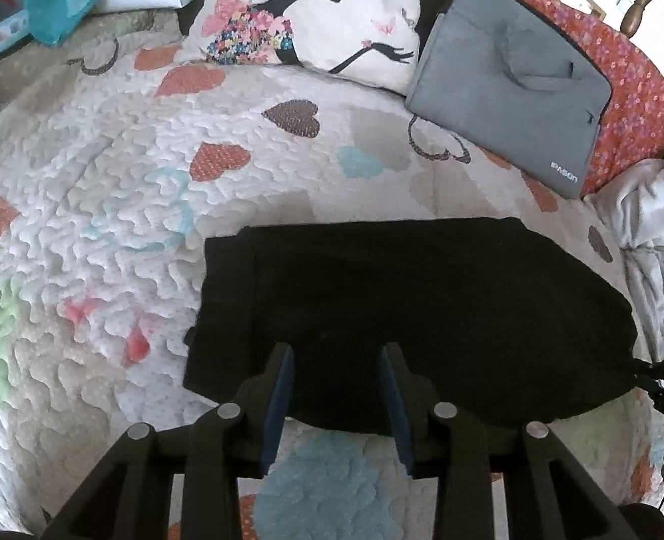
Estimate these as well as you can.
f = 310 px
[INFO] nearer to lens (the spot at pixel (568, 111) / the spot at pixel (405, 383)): The spot at pixel (405, 383)
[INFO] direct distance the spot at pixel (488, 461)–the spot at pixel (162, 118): 37.7cm
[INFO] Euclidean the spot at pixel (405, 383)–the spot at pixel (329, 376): 8.2cm
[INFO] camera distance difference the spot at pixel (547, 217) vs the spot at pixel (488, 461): 32.3cm
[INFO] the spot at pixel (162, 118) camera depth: 27.2cm
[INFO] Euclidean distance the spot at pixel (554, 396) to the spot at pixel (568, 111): 47.9cm
